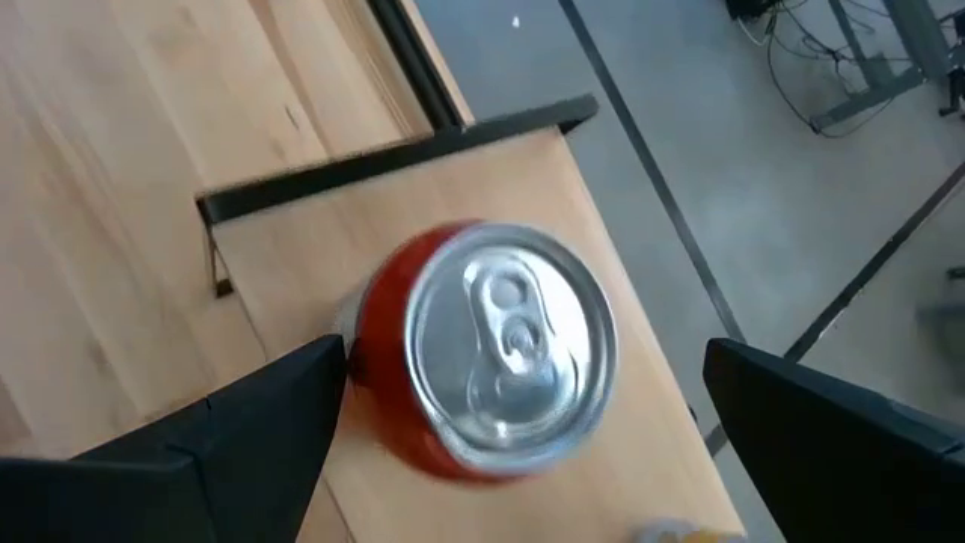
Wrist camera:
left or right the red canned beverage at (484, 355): Left.
